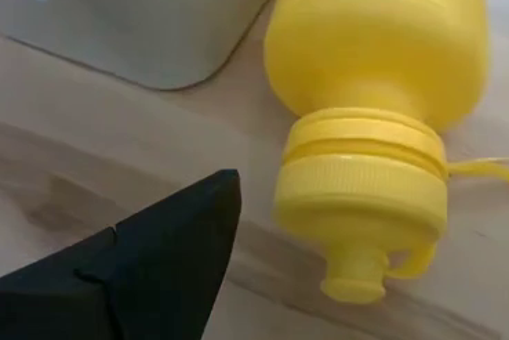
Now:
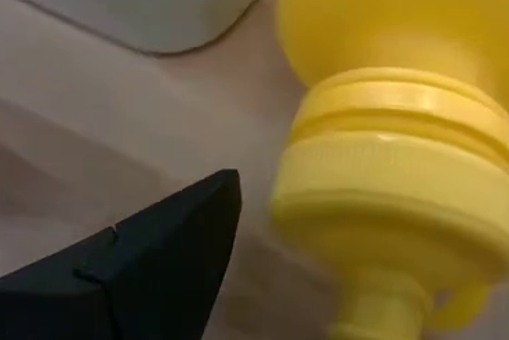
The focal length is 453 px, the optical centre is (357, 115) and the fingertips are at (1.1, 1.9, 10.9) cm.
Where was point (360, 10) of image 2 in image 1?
[328, 65]
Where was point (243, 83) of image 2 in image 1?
[240, 108]
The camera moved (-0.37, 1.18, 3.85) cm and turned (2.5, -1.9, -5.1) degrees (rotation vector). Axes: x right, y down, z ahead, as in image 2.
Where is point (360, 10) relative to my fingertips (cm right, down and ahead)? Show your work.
Same point in image 1: (328, 65)
Lens distortion: small
Corrected for the turn = (328, 65) rotated by (-2.5, 1.9, 5.1) degrees = (347, 83)
Parallax in y = 83 - 10 = 73 px
Pixels from centre = 83 - 115 = -32 px
Depth = (focal length * move down - pixels from centre * move ahead) / parallax = (453 * 1.18 - (-32) * 3.85) / 73 = (534.54 - (-123.2)) / 73 = 657.74 / 73 = 9.0 cm
Right of the camera = (x - centre x) * depth / focal length = (360 - 357) * 9.0 / 453 = 0.1 cm
Down from the camera = (y - centre y) * depth / focal length = (10 - 115) * 9.0 / 453 = -2.1 cm
From the fingertips = (right, down, depth) - fingertips = (0.1, -2.1, 9.0) - (1.1, 1.9, 10.9) = (-1.0, -4.0, -1.9) cm
Between the fingers? no
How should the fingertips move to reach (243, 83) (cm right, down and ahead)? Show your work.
Same point in image 1: (240, 108)
Lens distortion: small
Corrected for the turn = (240, 108) rotated by (-2.5, 1.9, 5.1) degrees = (256, 118)
Parallax in y = 118 - 83 = 35 px
Pixels from centre = 118 - 115 = 3 px
Depth = (focal length * move down - pixels from centre * move ahead) / parallax = (453 * 1.18 - 3 * 3.85) / 35 = (534.54 - 11.55) / 35 = 522.99 / 35 = 14.9 cm
Right of the camera = (x - centre x) * depth / focal length = (243 - 357) * 14.9 / 453 = -3.7 cm
Down from the camera = (y - centre y) * depth / focal length = (83 - 115) * 14.9 / 453 = -1.1 cm
From the fingertips = (right, down, depth) - fingertips = (-3.7, -1.1, 14.9) - (1.1, 1.9, 10.9) = (-4.8, -3.0, 4.0) cm
Between the fingers? no
